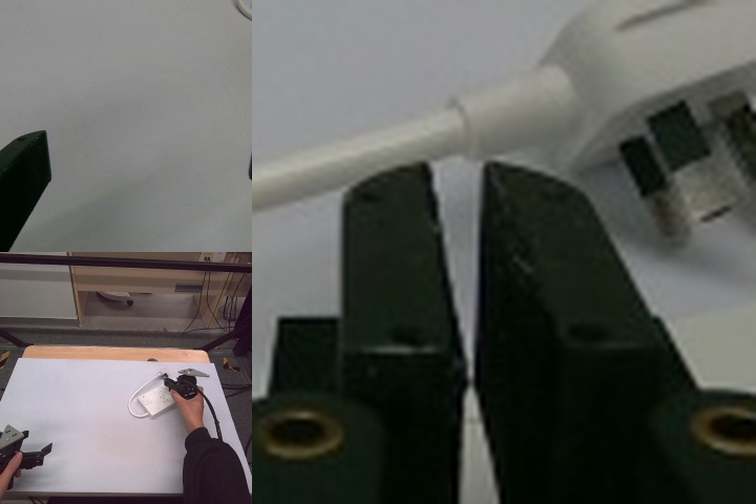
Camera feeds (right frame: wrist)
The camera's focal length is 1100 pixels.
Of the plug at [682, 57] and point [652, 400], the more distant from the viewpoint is the plug at [682, 57].
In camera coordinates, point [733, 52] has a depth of sixteen centimetres.
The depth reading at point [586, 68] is sixteen centimetres.
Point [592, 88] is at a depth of sixteen centimetres.
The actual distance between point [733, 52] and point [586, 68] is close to two centimetres.
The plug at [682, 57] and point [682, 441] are ten centimetres apart.
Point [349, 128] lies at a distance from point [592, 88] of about six centimetres.
